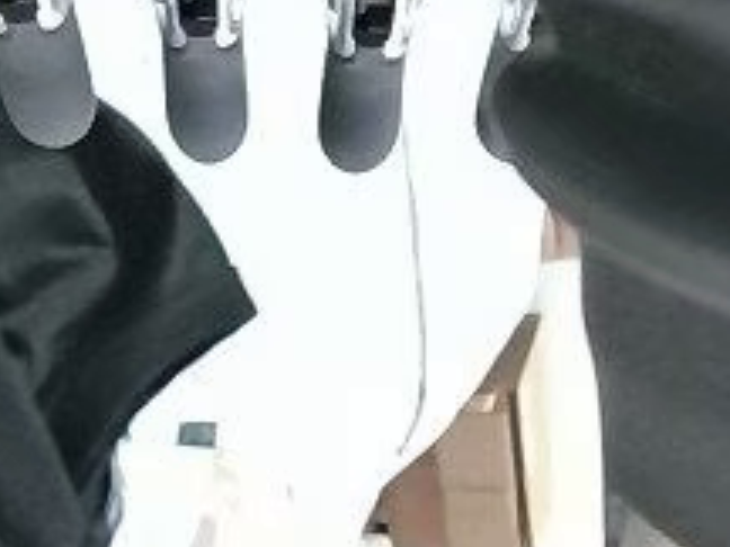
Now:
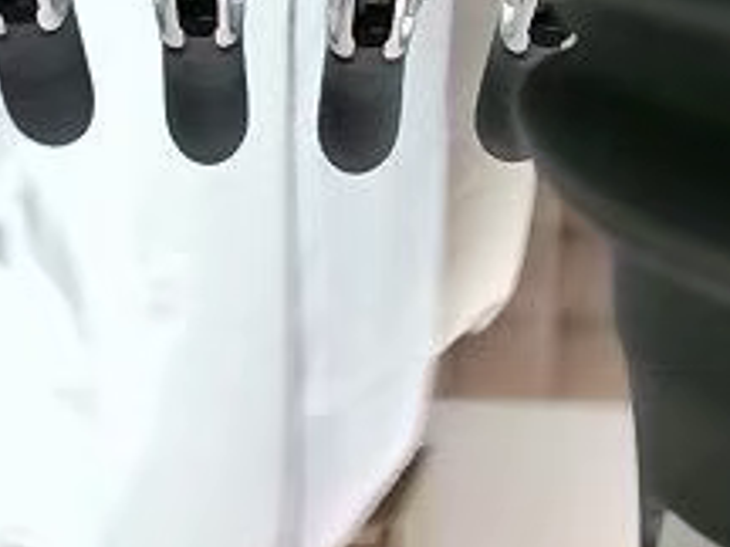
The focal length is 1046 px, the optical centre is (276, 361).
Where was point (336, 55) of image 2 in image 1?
on the gripper
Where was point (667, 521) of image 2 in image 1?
on the gripper
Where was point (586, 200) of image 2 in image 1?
on the gripper
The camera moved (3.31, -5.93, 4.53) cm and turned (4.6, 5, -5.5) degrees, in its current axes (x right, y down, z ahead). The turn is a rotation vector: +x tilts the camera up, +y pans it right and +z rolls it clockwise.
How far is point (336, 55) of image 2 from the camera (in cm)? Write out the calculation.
In image 1: it moves with the camera, so can't triangulate
Estimated depth ≈ 16.4 cm
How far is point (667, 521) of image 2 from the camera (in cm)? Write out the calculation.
In image 1: it moves with the camera, so can't triangulate
Estimated depth ≈ 6.6 cm
